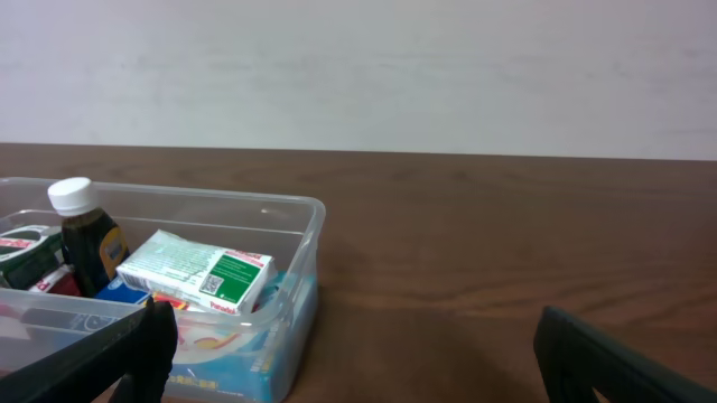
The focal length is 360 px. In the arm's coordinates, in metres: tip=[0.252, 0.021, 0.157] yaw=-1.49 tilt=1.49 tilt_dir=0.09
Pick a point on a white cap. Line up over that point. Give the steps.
White cap: pixel (71, 191)
Going straight down, the gripper lands: below the picture
Error right in the picture ≈ -0.221 m
Error up in the picture ≈ 0.174 m
Picture right, in the arm's axes = (cos(yaw), sin(yaw)) = (cos(-1.49), sin(-1.49)) = (0.081, -0.997)
Picture up, in the arm's axes = (-sin(yaw), cos(yaw)) = (0.997, 0.081)
Move = error right × picture right + error up × picture up = -0.221 × (0.081, -0.997) + 0.174 × (0.997, 0.081) = (0.156, 0.234) m
New position = tip + move = (0.252, 0.021) + (0.156, 0.234) = (0.408, 0.255) m
Length of the move = √(0.156² + 0.234²) = 0.281 m
Lined up before the move (within 0.02 m)? 0.281 ≥ 0.02, so no
